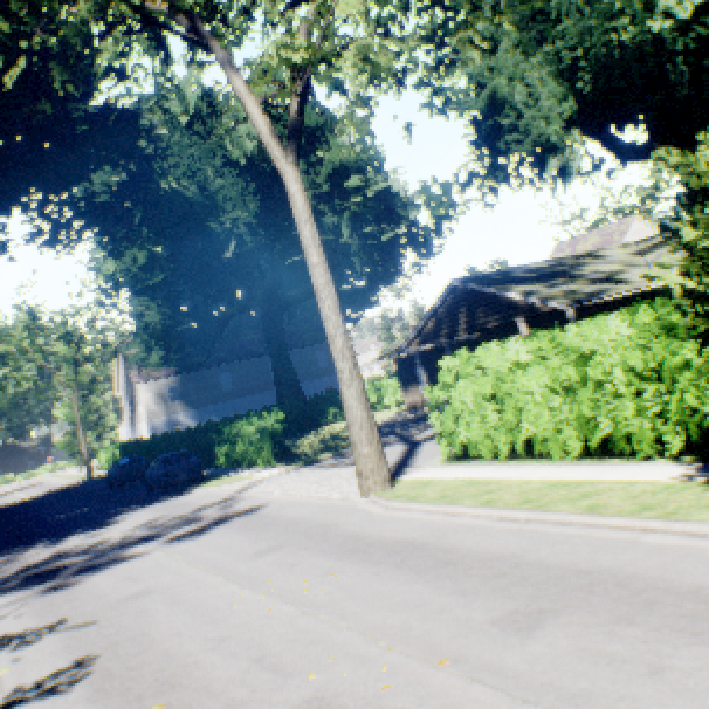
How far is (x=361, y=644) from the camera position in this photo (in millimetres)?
9256

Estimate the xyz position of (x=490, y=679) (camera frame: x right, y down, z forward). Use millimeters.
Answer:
(1227, 3011, 7574)

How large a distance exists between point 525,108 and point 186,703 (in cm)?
3505

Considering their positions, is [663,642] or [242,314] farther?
[242,314]

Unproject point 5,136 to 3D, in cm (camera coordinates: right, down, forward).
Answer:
(-1659, -1036, 3322)

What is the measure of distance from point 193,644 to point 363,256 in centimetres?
4400

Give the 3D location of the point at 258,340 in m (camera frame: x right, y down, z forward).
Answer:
(-9.49, -1.62, 71.71)

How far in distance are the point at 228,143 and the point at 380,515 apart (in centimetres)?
3418

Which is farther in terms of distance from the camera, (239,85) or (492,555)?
(239,85)

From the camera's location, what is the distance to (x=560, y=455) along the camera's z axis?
17.9 metres

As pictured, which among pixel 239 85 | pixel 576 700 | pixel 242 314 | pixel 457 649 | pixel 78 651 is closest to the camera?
pixel 576 700

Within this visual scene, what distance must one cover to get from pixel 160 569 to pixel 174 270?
1572 inches

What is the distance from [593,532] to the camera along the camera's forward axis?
1180 cm

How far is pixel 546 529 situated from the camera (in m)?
12.5

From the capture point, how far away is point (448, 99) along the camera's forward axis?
48109mm

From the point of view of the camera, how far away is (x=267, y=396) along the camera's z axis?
69.7 metres

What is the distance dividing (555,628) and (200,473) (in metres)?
26.6

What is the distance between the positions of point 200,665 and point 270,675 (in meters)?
1.34

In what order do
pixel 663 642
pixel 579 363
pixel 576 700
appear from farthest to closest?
pixel 579 363 → pixel 663 642 → pixel 576 700

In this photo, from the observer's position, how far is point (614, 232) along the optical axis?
74.2 meters

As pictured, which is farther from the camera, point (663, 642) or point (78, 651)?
point (78, 651)

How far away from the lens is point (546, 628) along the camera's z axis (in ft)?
27.9

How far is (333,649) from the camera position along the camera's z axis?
931 cm
